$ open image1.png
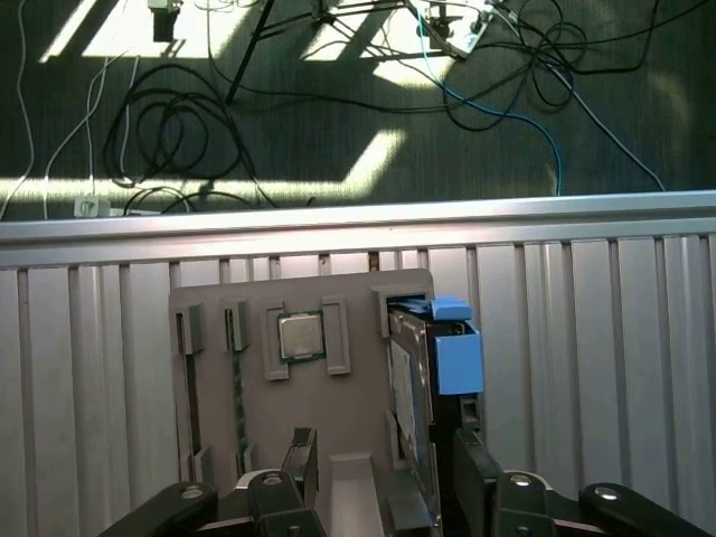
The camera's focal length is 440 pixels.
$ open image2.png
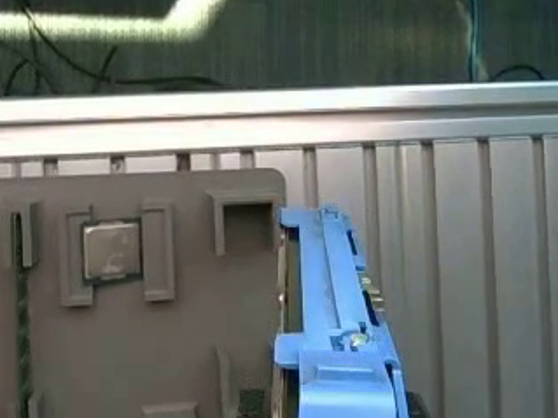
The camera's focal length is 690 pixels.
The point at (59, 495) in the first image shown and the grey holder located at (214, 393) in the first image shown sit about 14.8 cm from each other.
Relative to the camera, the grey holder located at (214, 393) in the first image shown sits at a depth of 34.2 cm.
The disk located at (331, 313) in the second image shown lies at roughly 16.1 cm from the camera.
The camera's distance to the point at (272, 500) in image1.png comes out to 10.0 cm.
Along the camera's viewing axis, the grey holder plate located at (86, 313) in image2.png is 41.9 cm out.
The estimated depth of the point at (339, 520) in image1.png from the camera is 24.3 cm.
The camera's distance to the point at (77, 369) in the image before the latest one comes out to 34.8 cm.
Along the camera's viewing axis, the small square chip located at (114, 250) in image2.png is 41.3 cm out.
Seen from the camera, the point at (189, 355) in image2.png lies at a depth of 43.1 cm.
